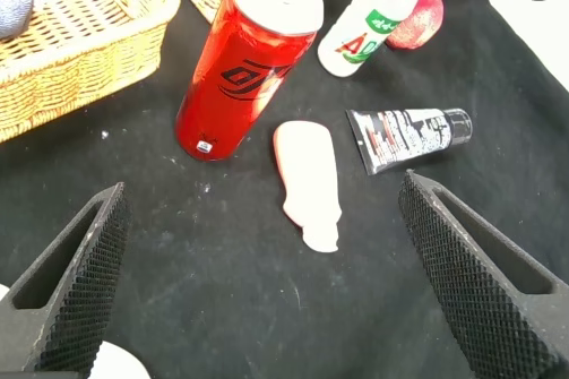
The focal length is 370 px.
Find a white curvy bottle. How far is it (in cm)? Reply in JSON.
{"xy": [303, 141], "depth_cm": 32.1}
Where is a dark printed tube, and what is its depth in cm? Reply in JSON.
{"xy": [398, 135], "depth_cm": 37.9}
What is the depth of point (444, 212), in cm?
10.2
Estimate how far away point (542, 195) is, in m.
0.469
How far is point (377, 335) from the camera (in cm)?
30.4
